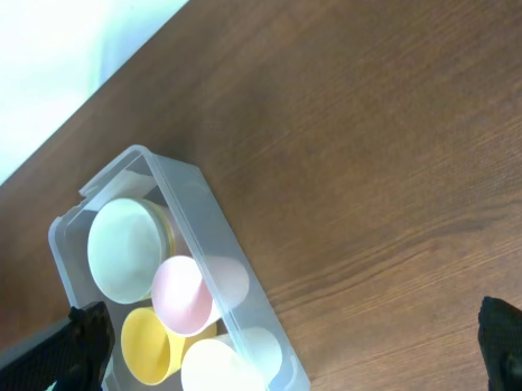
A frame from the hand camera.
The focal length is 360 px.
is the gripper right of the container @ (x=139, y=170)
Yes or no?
Yes.
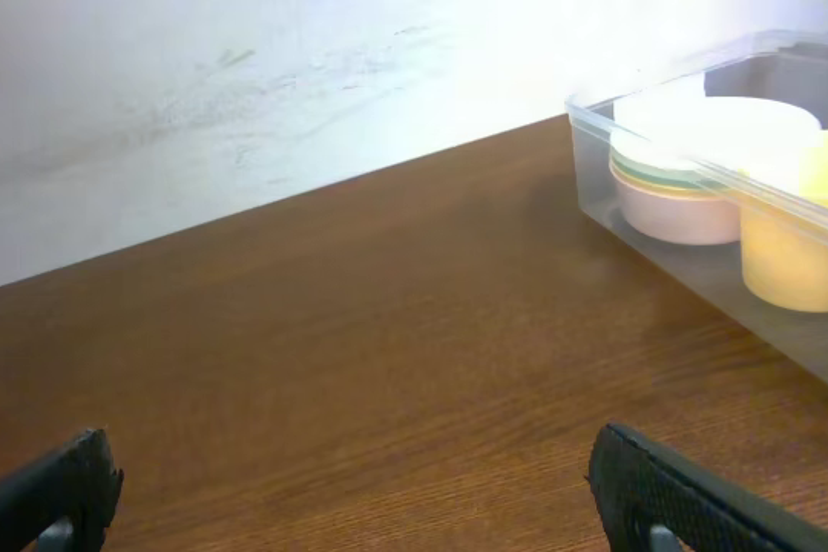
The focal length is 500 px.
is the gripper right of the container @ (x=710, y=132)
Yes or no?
No.
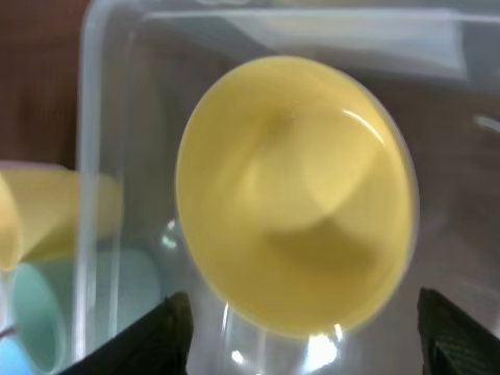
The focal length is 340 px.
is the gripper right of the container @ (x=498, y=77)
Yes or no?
No.
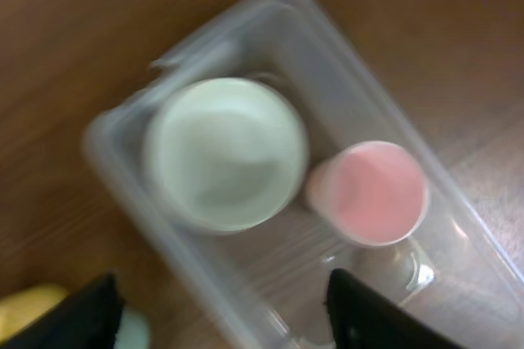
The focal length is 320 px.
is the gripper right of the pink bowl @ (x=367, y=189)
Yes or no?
No.
